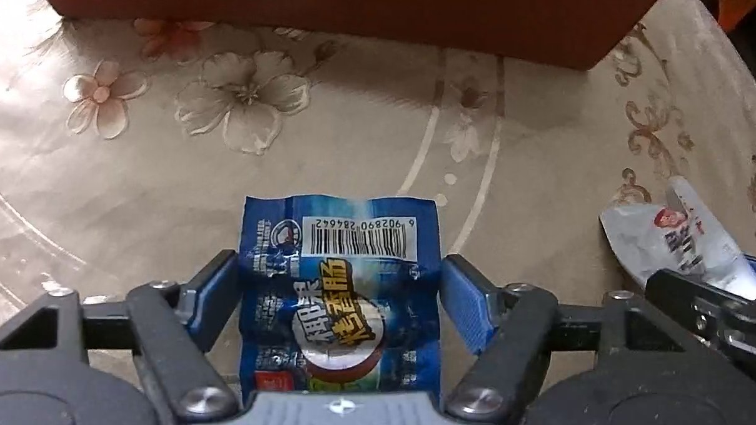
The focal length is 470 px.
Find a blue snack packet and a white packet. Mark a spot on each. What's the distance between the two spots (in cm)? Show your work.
Blue snack packet: pixel (338, 310), depth ≈ 13.4 cm
White packet: pixel (679, 234), depth ≈ 15.6 cm
Offset across the image ≈ 14.4 cm
Depth offset = 15.6 - 13.4 = 2.2 cm
Total distance = sqrt(offset across the image^2 + depth offset^2) = sqrt(14.4^2 + 2.2^2) = 14.6 cm
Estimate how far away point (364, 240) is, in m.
0.143
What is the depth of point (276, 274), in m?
0.139
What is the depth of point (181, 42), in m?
0.202
